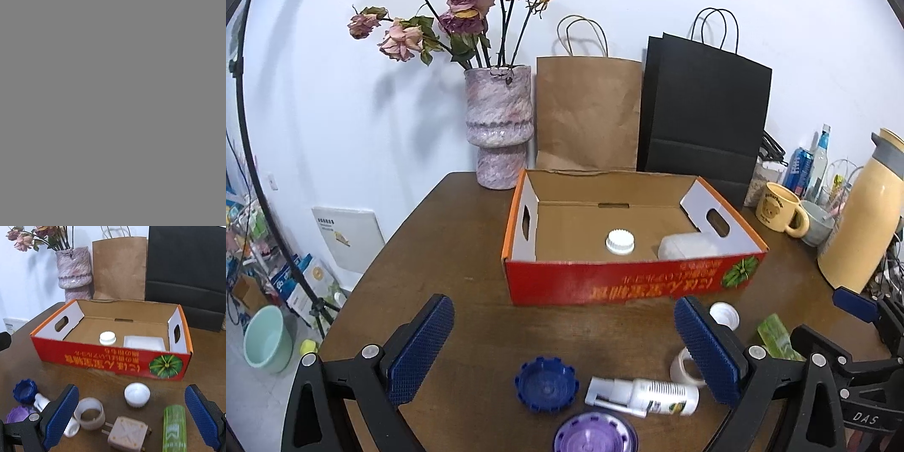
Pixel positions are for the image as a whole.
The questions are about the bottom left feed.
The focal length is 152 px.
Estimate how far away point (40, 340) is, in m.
0.27
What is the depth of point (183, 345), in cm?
27.3
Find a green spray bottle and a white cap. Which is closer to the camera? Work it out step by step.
Green spray bottle: pixel (174, 432), depth ≈ 16.3 cm
White cap: pixel (137, 394), depth ≈ 23.3 cm
Depths: 16.3 < 23.3
Answer: green spray bottle
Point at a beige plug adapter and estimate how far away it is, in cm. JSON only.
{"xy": [128, 435], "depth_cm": 16.2}
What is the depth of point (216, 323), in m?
0.41
